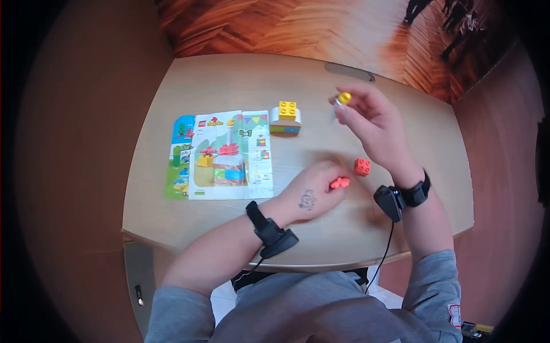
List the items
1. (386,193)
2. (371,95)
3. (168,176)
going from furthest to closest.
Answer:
(168,176) → (386,193) → (371,95)

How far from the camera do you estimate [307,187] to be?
0.276m

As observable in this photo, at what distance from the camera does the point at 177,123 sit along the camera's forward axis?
368 millimetres

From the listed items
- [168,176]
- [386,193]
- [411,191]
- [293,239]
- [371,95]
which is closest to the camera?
[371,95]

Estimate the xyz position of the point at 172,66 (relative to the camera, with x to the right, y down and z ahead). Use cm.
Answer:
(-35.5, -31.9, 42.2)

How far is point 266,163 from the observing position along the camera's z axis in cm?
35.9

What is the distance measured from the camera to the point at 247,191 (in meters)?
0.338

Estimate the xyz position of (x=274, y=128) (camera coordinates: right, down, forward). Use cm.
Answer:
(-1.7, -7.5, 36.5)

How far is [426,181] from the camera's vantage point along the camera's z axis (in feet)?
0.654

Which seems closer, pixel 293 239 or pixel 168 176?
pixel 293 239

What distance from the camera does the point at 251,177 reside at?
34.6 centimetres

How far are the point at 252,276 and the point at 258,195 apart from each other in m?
0.239

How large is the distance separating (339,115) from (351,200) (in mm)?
202

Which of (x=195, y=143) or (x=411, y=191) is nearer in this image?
(x=411, y=191)

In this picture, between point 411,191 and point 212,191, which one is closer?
point 411,191

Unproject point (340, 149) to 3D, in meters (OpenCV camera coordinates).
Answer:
(0.133, -0.035, 0.387)

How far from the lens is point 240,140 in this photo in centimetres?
36.7

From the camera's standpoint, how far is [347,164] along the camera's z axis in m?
0.371

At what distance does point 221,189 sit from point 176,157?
13.6 centimetres

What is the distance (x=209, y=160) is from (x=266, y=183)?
0.428ft

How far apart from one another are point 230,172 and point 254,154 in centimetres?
6.1

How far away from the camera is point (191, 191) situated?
1.077 feet

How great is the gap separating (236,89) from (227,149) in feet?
0.553
